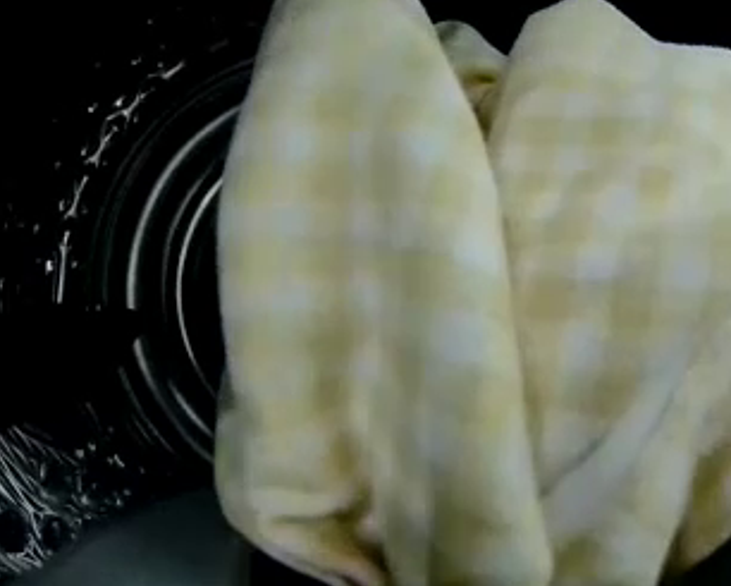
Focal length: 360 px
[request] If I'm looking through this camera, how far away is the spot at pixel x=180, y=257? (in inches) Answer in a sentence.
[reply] The z-distance from the camera to the spot at pixel x=180, y=257 is 16.0 in.
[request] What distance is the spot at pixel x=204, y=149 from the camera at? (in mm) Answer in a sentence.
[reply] Seen from the camera, the spot at pixel x=204, y=149 lies at a depth of 378 mm.
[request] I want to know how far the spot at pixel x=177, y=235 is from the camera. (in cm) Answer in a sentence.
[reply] Looking through the camera, the spot at pixel x=177, y=235 is about 39.9 cm away.
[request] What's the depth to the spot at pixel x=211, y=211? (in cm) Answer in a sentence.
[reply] The estimated depth of the spot at pixel x=211, y=211 from the camera is 41.0 cm.
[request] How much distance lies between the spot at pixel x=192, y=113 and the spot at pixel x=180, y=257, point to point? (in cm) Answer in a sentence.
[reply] A string stretched from the spot at pixel x=192, y=113 to the spot at pixel x=180, y=257 would measure 15.0 cm.
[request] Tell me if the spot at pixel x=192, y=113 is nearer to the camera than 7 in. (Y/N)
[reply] N.
